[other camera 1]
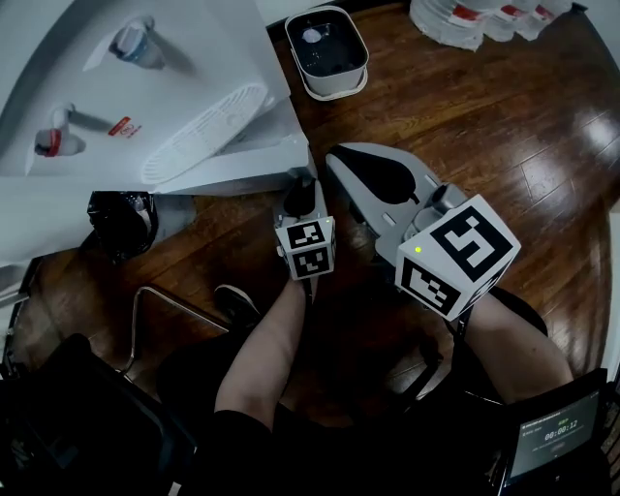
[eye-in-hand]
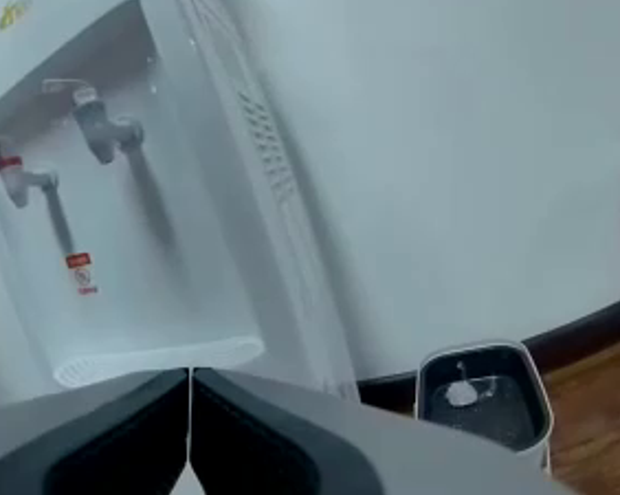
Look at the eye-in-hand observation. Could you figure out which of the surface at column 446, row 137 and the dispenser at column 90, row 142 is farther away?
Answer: The surface at column 446, row 137.
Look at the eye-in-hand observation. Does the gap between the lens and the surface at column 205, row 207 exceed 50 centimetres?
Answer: No.
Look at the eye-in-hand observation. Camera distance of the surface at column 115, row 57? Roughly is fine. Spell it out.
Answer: Twenty-one centimetres.
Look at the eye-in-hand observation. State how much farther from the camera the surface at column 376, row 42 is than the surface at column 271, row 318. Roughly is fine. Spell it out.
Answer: Thirty-one centimetres.
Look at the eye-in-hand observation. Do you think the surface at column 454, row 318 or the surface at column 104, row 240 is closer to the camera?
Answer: The surface at column 104, row 240.
